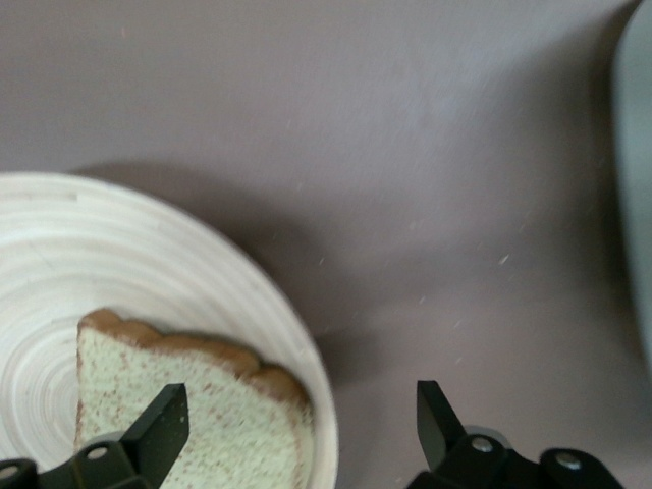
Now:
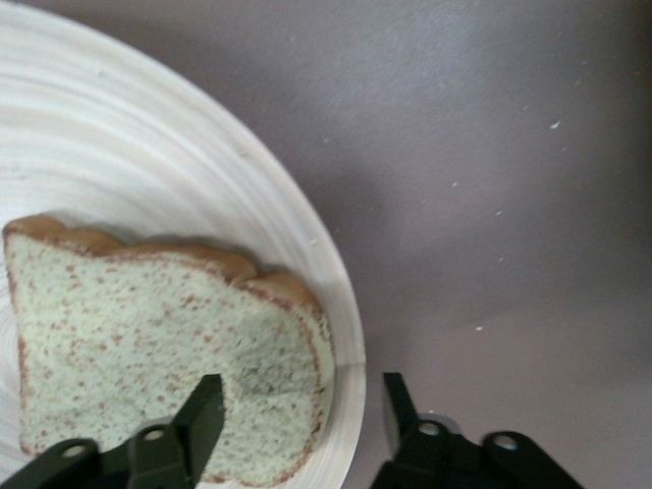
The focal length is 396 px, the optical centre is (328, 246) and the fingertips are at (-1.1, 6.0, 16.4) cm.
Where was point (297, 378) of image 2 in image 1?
[283, 453]
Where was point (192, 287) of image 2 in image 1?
[210, 378]
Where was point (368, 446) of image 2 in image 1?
out of view
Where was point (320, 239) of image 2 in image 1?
[307, 349]
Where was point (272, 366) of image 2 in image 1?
[265, 442]
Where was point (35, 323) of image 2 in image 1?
[92, 391]
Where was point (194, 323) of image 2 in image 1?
[209, 404]
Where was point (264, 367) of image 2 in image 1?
[259, 442]
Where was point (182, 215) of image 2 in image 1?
[207, 318]
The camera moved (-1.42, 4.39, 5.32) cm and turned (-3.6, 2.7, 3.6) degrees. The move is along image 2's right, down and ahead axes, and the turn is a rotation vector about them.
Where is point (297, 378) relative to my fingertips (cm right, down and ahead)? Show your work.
In image 1: (283, 453)
Lens distortion: small
With the camera's turn undone = (283, 453) rotated by (3.6, -2.7, -3.6) degrees = (278, 426)
Disparity in y = 426 - 378 = 48 px
Pixels from centre = 426 - 246 = 180 px
Depth = (focal length · move down - pixels from centre · move ahead) / disparity = (396 · 4.39 - 180 · 5.32) / 48 = (1738.44 - 957.6) / 48 = 780.84 / 48 = 16.3 cm
Right of the camera = (x - centre x) · depth / focal length = (297 - 328) · 16.3 / 396 = -1.3 cm
Down from the camera = (y - centre y) · depth / focal length = (378 - 246) · 16.3 / 396 = 5.4 cm
Offset = (right, down, depth) - fingertips = (-1.3, 5.4, 16.3) - (-1.1, 6.0, 16.4) = (-0.2, -0.6, -0.1) cm
Is that point where the fingertips would close? yes
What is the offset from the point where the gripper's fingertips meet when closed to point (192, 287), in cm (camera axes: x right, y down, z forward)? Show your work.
In image 1: (210, 378)
Lens distortion: small
With the camera's turn undone = (210, 378) rotated by (3.6, -2.7, -3.6) degrees = (200, 360)
Disparity in y = 360 - 287 = 73 px
Pixels from centre = 360 - 246 = 114 px
Depth = (focal length · move down - pixels from centre · move ahead) / disparity = (396 · 4.39 - 114 · 5.32) / 73 = (1738.44 - 606.48) / 73 = 1131.96 / 73 = 15.5 cm
Right of the camera = (x - centre x) · depth / focal length = (192 - 328) · 15.5 / 396 = -5.3 cm
Down from the camera = (y - centre y) · depth / focal length = (287 - 246) · 15.5 / 396 = 1.6 cm
Offset = (right, down, depth) - fingertips = (-5.3, 1.6, 15.5) - (-1.1, 6.0, 16.4) = (-4.2, -4.4, -0.9) cm
Is that point where the fingertips would close? no
